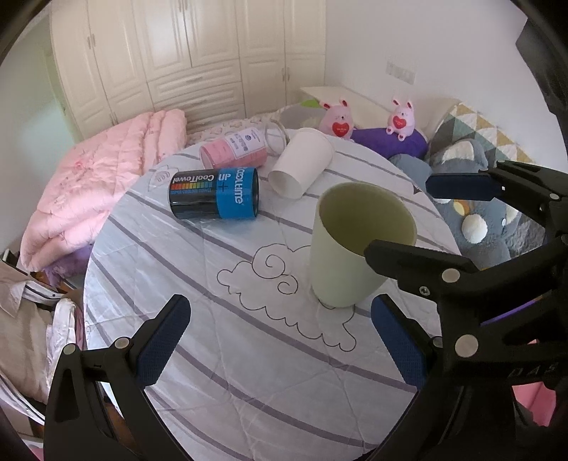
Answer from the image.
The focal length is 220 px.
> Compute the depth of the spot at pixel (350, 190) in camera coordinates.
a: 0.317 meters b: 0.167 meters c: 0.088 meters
b
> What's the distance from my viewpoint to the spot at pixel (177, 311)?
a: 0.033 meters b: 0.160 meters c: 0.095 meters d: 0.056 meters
c
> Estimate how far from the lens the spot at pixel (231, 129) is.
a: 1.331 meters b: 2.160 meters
a
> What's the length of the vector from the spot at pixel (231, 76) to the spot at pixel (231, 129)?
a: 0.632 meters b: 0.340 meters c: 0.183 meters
a
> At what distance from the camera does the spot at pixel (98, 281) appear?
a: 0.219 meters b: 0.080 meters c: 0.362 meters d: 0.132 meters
a
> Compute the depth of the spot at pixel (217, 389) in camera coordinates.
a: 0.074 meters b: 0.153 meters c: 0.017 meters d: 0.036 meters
b
